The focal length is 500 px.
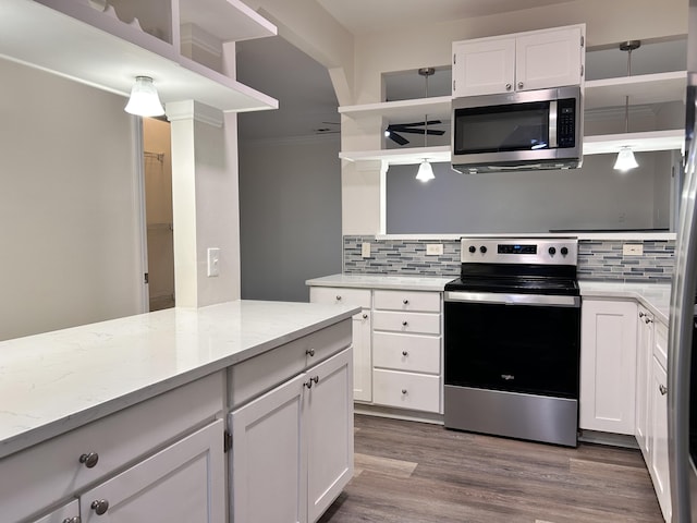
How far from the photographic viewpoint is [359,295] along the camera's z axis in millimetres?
3217

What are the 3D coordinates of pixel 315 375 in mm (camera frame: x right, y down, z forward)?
(-120, 411, 1810)

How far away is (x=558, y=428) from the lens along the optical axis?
2.79 m

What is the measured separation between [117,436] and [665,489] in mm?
1870

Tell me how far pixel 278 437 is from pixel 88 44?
1246 mm

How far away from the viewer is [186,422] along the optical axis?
1211mm

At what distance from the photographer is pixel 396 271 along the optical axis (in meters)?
3.67

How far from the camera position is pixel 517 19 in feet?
10.8

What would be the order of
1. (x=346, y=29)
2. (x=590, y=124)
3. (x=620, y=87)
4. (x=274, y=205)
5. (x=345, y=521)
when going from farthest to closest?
(x=274, y=205), (x=590, y=124), (x=346, y=29), (x=620, y=87), (x=345, y=521)

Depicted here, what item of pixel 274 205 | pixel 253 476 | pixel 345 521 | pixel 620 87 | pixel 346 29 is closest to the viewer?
pixel 253 476

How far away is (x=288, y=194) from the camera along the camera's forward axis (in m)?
7.35

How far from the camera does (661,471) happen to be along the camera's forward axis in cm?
190

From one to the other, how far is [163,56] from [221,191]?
2.89ft

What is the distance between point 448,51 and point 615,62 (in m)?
2.00

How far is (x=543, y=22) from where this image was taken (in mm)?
3244

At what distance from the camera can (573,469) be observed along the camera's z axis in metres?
2.54

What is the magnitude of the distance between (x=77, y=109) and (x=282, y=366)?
89.4 inches

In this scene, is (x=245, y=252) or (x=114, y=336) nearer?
(x=114, y=336)

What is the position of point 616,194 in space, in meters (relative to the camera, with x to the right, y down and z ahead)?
(3.28, -0.82, 6.12)

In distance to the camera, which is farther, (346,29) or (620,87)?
(346,29)

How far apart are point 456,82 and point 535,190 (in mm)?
3764

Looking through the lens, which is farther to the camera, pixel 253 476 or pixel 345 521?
pixel 345 521

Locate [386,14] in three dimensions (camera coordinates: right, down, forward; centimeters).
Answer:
(25, -164, 334)
